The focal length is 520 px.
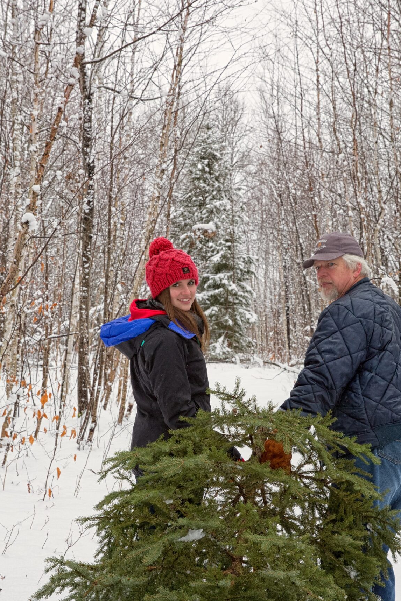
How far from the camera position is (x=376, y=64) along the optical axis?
11544 millimetres

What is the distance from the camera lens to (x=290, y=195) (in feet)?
54.7

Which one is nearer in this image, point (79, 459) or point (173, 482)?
point (173, 482)

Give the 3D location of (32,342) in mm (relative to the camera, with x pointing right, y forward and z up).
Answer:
(-3100, 9586, -776)

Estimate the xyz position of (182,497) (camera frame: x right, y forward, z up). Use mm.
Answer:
(-74, 2110, -825)

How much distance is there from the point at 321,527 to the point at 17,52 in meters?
9.37

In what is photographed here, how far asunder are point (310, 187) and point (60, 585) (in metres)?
11.2

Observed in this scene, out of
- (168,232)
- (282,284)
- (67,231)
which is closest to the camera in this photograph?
(168,232)

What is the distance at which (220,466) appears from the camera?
2125 millimetres

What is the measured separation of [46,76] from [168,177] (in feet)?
14.6

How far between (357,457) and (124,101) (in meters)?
6.95

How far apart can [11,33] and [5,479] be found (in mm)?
7107

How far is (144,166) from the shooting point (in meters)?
10.7

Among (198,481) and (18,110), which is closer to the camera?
(198,481)

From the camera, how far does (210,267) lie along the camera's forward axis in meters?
20.7

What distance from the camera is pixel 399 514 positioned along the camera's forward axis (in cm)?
279

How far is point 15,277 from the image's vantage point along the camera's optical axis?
3.83 m

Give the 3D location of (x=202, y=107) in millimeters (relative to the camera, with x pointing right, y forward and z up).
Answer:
(24, 8865, 3097)

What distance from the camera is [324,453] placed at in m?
2.13

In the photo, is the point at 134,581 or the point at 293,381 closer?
the point at 134,581

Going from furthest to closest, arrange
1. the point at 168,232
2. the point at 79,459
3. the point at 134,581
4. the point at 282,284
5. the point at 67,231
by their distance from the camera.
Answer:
1. the point at 282,284
2. the point at 67,231
3. the point at 168,232
4. the point at 79,459
5. the point at 134,581

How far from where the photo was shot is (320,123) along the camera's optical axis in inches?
528

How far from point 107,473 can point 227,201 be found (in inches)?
765
